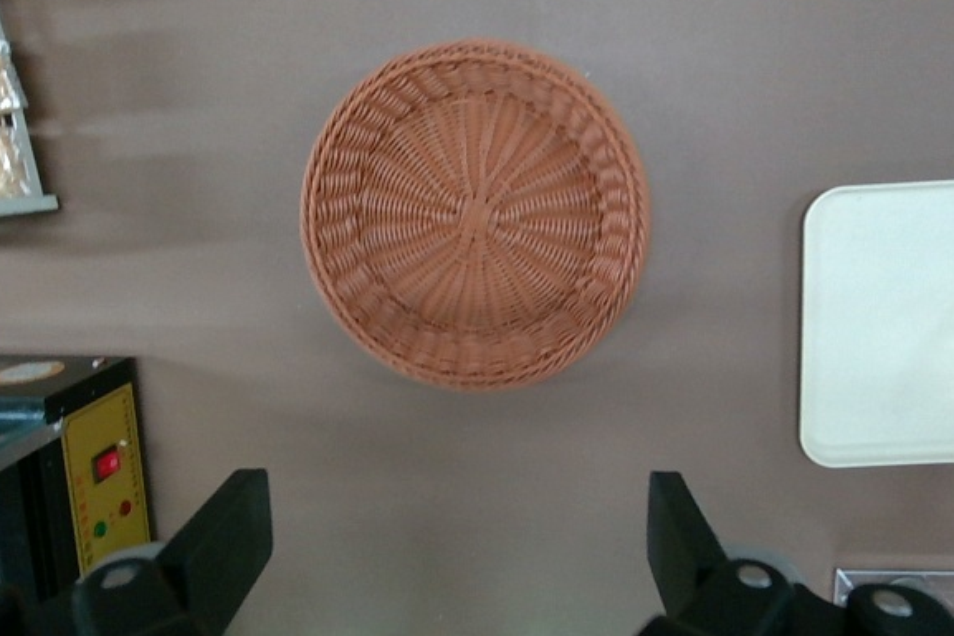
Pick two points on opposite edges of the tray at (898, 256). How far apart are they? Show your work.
Actual size ≈ 26.5 cm
Edges: (918, 184), (918, 463)
Size in pixels = 463 − 184 = 279 px
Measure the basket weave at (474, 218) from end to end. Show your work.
Actual size ≈ 29.2 cm
Edges: (474, 40), (474, 389)
Size in pixels = 389 − 40 = 349 px
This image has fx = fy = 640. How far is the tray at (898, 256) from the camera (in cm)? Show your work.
Distance from the camera = focal length × actual size / size in pixels = 640 × 26.5 / 279 = 60.8 cm
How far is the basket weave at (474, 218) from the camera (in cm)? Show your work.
Distance from the camera = focal length × actual size / size in pixels = 640 × 29.2 / 349 = 53.5 cm
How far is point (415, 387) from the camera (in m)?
0.624
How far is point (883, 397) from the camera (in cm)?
60.0
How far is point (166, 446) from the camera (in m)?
0.650
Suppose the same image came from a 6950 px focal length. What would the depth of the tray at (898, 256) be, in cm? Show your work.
Distance from the camera = focal length × actual size / size in pixels = 6950 × 26.5 / 279 = 660.1 cm
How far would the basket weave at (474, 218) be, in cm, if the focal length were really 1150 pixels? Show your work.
Distance from the camera = focal length × actual size / size in pixels = 1150 × 29.2 / 349 = 96.2 cm
